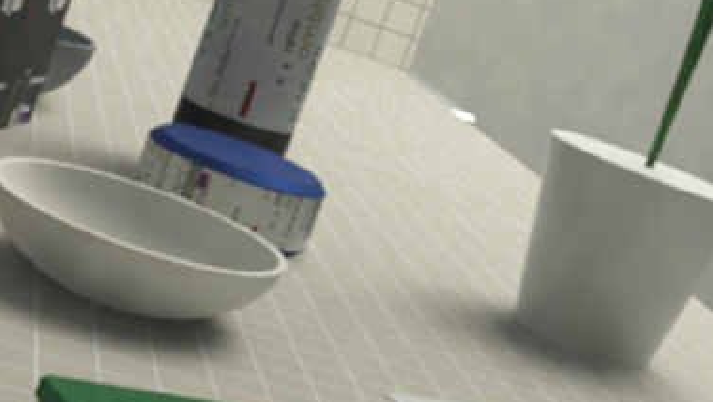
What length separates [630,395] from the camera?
2.531 feet

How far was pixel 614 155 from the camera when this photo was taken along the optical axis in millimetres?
839

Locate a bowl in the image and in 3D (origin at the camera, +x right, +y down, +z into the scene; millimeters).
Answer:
[134,223], at (-84, 9, 673)

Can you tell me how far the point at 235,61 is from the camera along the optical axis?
0.858m

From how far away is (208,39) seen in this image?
0.869 m

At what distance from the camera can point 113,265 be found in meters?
0.577

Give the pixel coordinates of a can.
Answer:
(235, 183)
